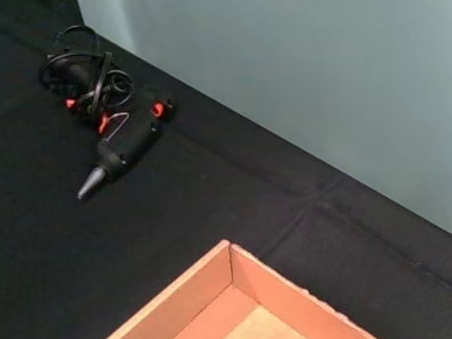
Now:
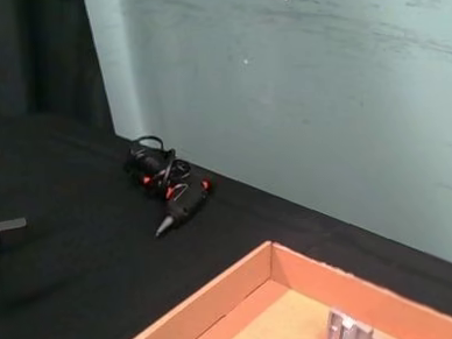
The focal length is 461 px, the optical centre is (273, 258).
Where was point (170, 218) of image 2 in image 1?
[100, 171]
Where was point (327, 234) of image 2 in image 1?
[326, 202]
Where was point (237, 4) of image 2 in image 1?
out of view
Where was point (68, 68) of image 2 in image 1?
out of view
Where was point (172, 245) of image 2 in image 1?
[102, 213]
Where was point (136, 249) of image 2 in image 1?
[49, 220]
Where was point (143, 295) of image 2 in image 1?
[47, 306]
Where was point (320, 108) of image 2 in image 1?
out of view
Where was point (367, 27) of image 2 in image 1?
out of view
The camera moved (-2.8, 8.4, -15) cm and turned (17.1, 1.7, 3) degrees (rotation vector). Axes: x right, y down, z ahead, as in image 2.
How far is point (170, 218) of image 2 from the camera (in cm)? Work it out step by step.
Same point in image 1: (100, 171)
Lens distortion: small
With the camera's turn undone = (100, 171) rotated by (-17.1, -1.7, -3) degrees = (85, 319)
Parallax in y = 319 - 218 = 101 px
Pixels from centre = 319 - 258 = 61 px
Depth = (focal length × move down - pixels from centre × move ahead) / parallax = (461 × 8.4 - 61 × (-15)) / 101 = (3872.4 - (-915)) / 101 = 4787.4 / 101 = 47.4 cm
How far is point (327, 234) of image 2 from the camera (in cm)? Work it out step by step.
Same point in image 1: (326, 202)
Lens distortion: small
With the camera's turn undone = (326, 202) rotated by (-17.1, -1.7, -3) degrees = (313, 338)
Parallax in y = 338 - 234 = 104 px
Pixels from centre = 338 - 258 = 80 px
Depth = (focal length × move down - pixels from centre × move ahead) / parallax = (461 × 8.4 - 80 × (-15)) / 104 = (3872.4 - (-1200)) / 104 = 5072.4 / 104 = 48.8 cm
